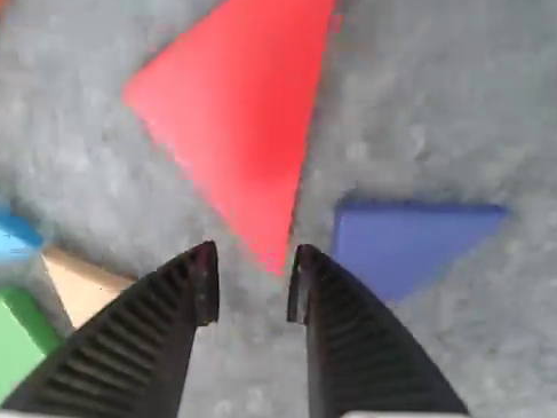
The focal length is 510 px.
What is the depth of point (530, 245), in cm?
16.3
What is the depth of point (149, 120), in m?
0.14
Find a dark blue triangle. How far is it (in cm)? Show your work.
Pixel: (404, 244)
Opposite edges: (417, 286), (420, 202)
Size in pixels = sqrt((420 - 417)^2 + (286 - 202)^2) = 84 px
Actual size ≈ 2.7 cm
Depth = focal length * actual size / size in pixels = 510 * 2.7 / 84 = 16.4 cm
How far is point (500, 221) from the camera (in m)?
0.15
